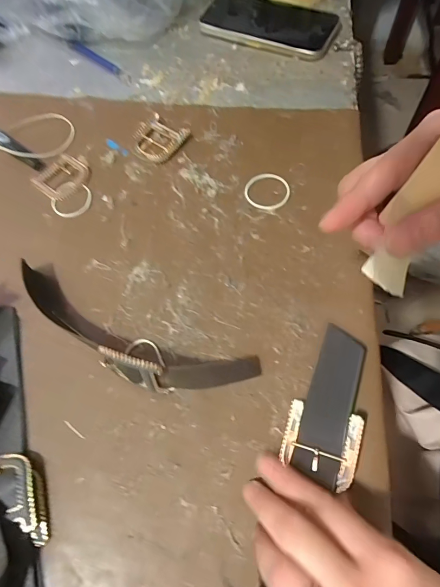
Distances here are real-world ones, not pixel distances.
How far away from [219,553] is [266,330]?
14.8cm

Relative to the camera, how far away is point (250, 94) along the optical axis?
39.9 centimetres

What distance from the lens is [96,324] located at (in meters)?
0.30

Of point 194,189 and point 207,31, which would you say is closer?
point 194,189

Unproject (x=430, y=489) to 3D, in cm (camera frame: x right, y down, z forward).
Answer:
(19.4, 18.1, 33.9)

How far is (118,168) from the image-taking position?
0.37 metres

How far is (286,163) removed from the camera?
13.70 inches

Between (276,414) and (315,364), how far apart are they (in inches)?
1.85

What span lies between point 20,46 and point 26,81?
0.223 feet

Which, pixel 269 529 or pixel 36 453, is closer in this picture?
pixel 269 529

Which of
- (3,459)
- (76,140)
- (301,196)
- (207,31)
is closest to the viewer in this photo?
(3,459)

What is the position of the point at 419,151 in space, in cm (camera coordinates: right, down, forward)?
(10.4, -7.4, 19.1)

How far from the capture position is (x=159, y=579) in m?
0.22

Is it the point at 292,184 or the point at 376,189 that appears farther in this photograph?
the point at 292,184

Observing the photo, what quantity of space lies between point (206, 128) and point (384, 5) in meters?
1.24

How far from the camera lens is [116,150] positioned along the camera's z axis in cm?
37.7

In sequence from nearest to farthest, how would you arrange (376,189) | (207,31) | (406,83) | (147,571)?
(376,189) < (147,571) < (207,31) < (406,83)

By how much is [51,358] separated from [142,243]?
119mm

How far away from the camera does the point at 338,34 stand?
1.399ft

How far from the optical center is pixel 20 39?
474mm

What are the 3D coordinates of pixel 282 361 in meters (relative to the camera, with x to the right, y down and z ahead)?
(0.046, 0.050, 0.273)

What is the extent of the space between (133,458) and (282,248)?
0.20m

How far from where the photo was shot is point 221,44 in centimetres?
43.8
